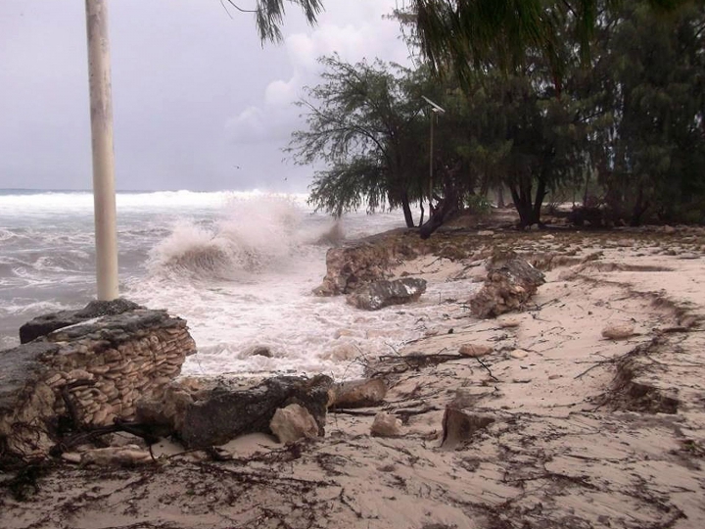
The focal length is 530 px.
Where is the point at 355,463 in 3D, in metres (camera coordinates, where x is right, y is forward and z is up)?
(0.02, 2.39, -0.90)

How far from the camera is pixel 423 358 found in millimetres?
5414

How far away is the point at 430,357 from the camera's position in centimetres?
536

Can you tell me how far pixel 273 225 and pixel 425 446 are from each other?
14.6 m

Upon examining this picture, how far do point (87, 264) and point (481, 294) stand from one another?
10057mm

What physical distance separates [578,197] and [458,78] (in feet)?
89.4

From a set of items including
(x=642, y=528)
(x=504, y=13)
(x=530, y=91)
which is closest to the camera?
(x=642, y=528)

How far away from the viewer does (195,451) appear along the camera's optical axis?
247cm

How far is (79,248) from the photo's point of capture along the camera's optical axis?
15133 mm

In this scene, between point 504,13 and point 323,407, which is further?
point 323,407

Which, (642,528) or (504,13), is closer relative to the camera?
(642,528)

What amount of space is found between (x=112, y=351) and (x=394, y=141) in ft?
51.5

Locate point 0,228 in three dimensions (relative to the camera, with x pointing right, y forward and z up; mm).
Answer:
(-12444, 18672, 1263)

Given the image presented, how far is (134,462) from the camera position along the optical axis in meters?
2.32

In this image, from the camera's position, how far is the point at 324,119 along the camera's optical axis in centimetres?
1886

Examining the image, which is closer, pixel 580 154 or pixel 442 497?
pixel 442 497

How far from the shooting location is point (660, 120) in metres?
15.3

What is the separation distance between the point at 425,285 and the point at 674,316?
4.64m

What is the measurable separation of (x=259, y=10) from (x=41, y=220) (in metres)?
24.3

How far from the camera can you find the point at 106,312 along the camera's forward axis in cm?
459

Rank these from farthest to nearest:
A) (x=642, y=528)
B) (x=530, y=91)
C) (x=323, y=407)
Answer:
(x=530, y=91)
(x=323, y=407)
(x=642, y=528)

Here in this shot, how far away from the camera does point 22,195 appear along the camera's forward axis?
44500 millimetres

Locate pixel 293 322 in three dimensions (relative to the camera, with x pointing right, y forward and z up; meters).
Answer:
(-0.88, 7.82, -0.86)
